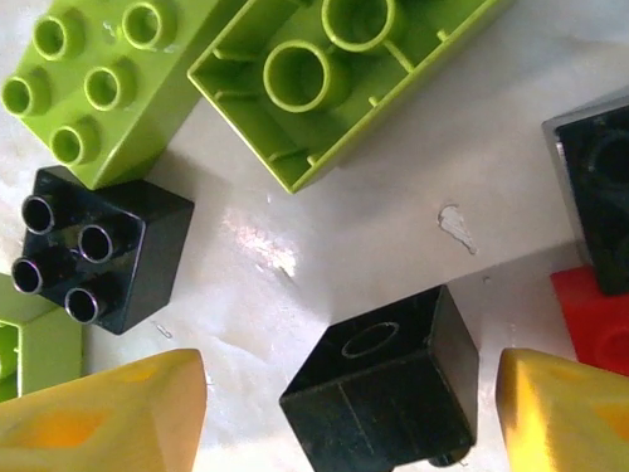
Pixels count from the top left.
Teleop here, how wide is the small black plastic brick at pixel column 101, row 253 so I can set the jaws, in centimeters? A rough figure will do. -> 3 cm
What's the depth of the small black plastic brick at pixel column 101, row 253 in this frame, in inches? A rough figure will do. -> 4 in
